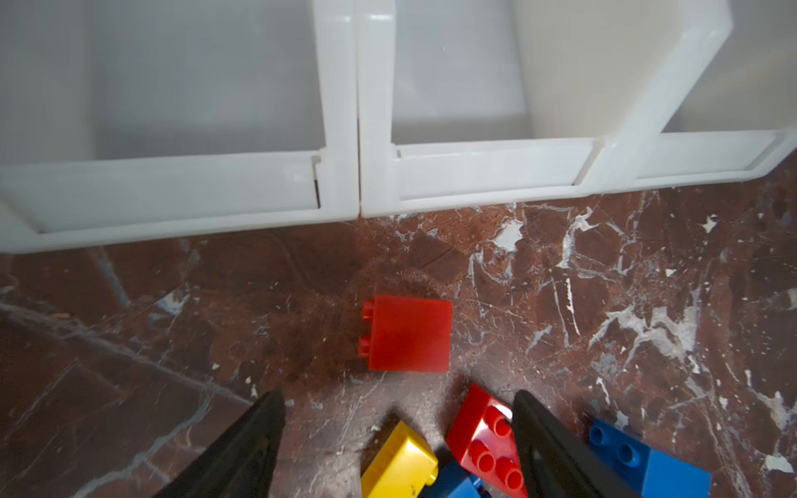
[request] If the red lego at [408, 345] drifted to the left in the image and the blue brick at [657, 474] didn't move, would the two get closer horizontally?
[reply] no
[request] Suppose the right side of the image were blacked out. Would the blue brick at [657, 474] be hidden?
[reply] yes
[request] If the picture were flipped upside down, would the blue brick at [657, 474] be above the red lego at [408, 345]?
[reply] yes
